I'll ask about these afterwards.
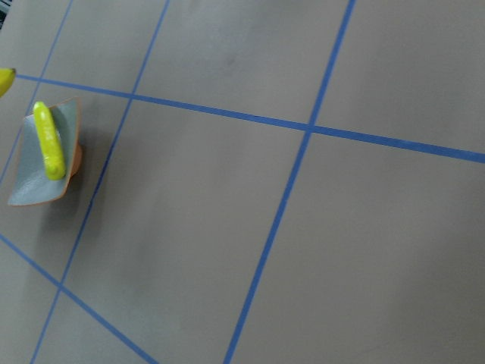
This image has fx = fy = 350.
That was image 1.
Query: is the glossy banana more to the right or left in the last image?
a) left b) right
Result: a)
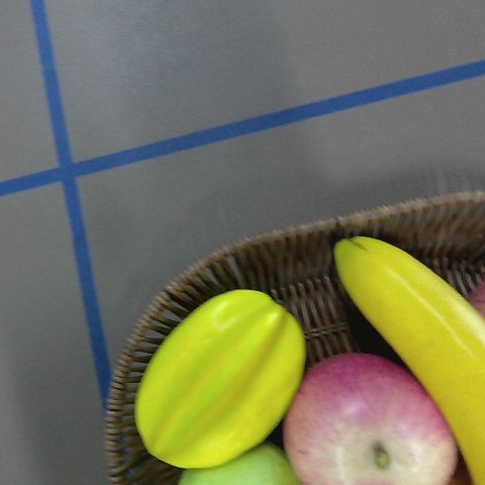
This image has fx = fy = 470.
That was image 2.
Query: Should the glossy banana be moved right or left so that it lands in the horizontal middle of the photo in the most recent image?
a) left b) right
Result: a)
